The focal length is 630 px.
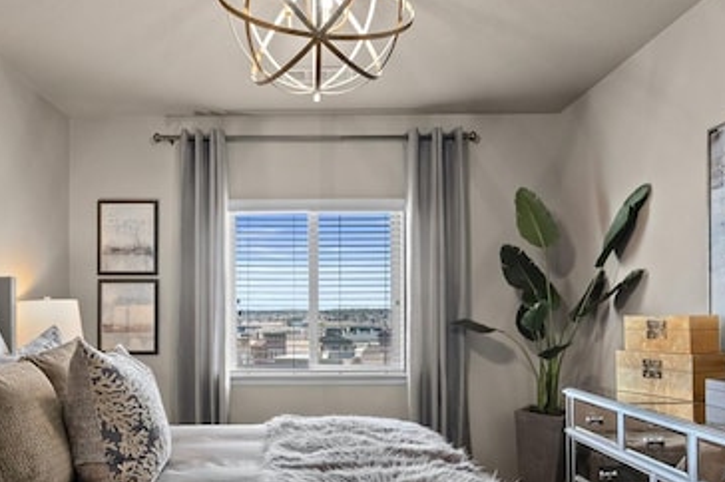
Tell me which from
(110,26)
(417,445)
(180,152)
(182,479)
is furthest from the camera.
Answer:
(180,152)

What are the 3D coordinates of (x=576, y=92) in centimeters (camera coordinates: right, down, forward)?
(128, -88, 409)

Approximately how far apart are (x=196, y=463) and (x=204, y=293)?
7.21 feet

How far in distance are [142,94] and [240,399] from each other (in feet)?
6.61

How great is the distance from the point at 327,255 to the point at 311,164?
2.04 feet

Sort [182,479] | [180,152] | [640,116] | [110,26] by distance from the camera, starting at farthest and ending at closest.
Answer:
[180,152], [640,116], [110,26], [182,479]

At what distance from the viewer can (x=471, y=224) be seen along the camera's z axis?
14.2ft

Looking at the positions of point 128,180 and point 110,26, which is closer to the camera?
point 110,26

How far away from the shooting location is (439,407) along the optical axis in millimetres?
4026

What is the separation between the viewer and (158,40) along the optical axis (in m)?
3.10

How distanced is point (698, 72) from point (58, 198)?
356cm

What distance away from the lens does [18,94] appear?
11.2 ft

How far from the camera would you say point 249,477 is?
68.7 inches

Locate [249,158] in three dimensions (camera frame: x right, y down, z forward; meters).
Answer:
(-0.76, -0.54, 4.25)

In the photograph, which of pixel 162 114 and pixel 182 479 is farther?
pixel 162 114

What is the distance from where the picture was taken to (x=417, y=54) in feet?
11.1

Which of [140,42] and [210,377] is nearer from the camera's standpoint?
[140,42]

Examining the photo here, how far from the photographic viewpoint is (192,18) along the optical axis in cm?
290

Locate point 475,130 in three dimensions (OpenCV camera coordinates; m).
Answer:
(0.73, -0.72, 4.40)

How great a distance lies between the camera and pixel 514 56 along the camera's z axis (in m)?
3.48

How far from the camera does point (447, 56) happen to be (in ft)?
11.2

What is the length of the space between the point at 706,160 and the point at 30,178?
3.44m

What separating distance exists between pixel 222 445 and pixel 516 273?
2.43 meters
